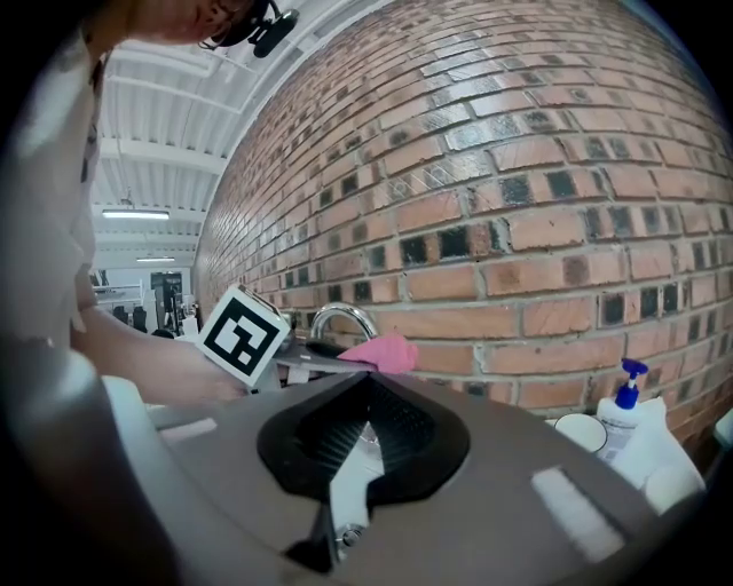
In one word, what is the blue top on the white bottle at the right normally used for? Dispensing
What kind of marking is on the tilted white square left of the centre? It has a black-and-white blocky square marker, like a fiducial tag.
in the picture how much farther away the spot at pixel (223, 242) is than the spot at pixel (435, 135) 83.4 centimetres.
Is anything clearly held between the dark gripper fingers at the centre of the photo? No, nothing can clearly be seen held between the gripper fingers.
depth of the pink terry cloth at (387, 354) 20.1 centimetres.
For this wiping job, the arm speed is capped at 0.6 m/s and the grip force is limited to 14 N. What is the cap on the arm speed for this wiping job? 0.6 m/s
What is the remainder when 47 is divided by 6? The remainder is 5, because 6 times 7 is 42.
